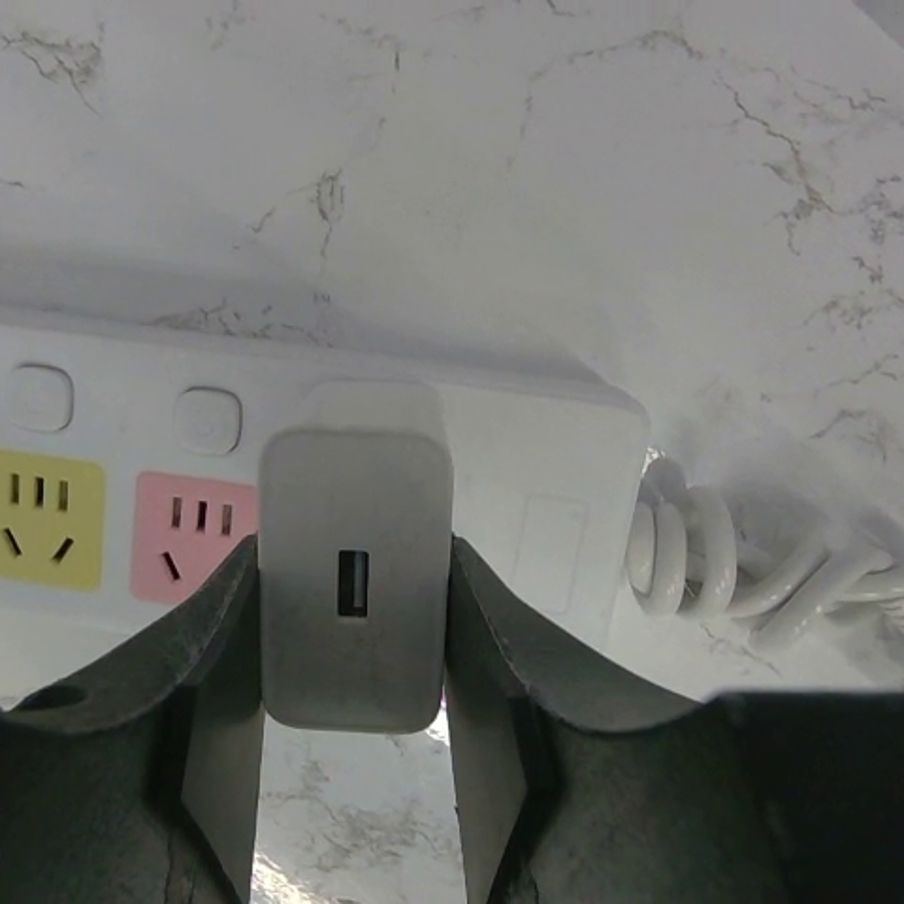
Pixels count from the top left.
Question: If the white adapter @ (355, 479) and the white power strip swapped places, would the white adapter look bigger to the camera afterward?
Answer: no

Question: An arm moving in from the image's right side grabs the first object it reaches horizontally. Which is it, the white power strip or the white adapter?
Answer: the white power strip

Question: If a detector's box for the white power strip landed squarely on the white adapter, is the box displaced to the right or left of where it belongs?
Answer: left

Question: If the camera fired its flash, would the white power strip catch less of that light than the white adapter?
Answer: yes

